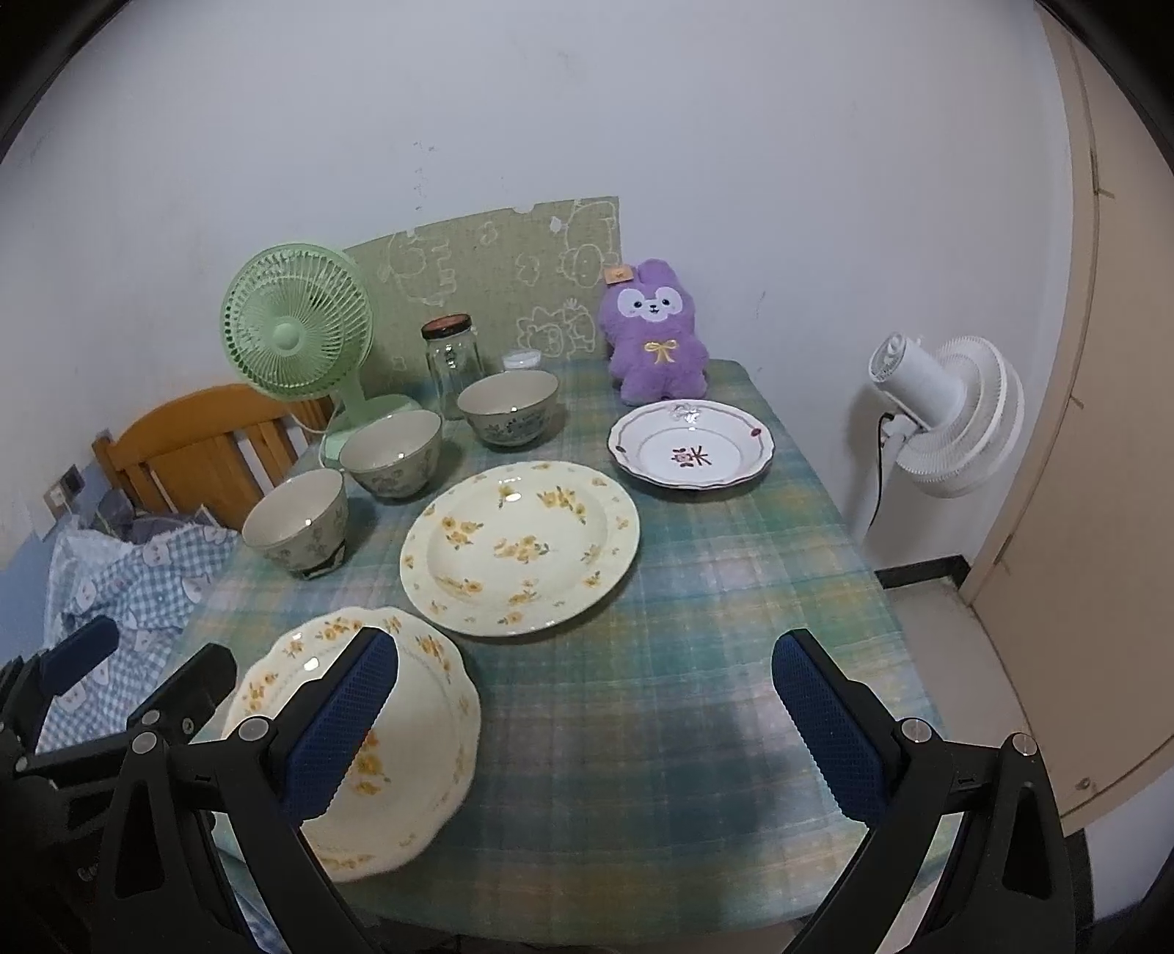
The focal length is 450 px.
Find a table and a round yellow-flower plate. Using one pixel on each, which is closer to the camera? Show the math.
Table: at (661, 698), depth ≈ 27.6 cm
Round yellow-flower plate: at (522, 547), depth ≈ 39.5 cm
Depths: 27.6 < 39.5
Answer: table
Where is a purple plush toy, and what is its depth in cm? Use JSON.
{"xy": [657, 335], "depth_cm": 55.6}
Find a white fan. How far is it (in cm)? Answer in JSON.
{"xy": [947, 419], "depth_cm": 52.3}
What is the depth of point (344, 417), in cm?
64.4
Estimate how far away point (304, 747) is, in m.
0.063
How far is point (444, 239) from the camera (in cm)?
58.0
